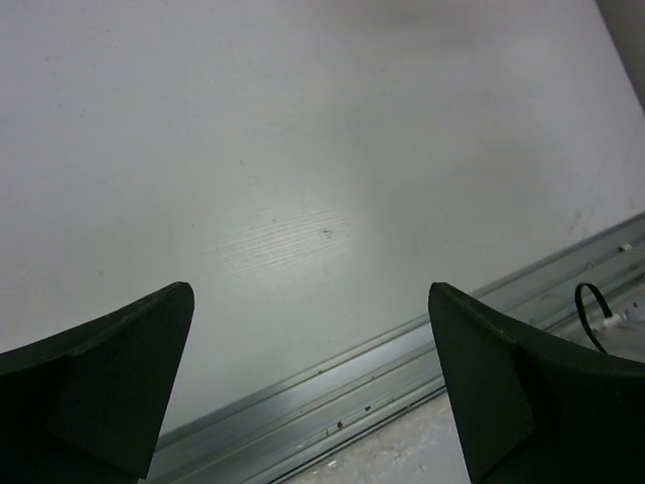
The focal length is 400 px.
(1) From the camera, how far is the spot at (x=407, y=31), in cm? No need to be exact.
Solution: About 47 cm.
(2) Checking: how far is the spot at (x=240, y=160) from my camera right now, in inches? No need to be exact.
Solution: 15 in or so.
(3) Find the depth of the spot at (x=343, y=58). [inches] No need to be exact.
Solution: About 17 in.
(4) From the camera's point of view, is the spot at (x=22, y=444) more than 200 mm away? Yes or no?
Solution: No
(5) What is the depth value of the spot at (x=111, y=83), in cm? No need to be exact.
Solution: Estimated at 36 cm.
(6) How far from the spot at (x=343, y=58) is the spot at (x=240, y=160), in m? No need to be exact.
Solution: Roughly 0.17 m in a straight line.
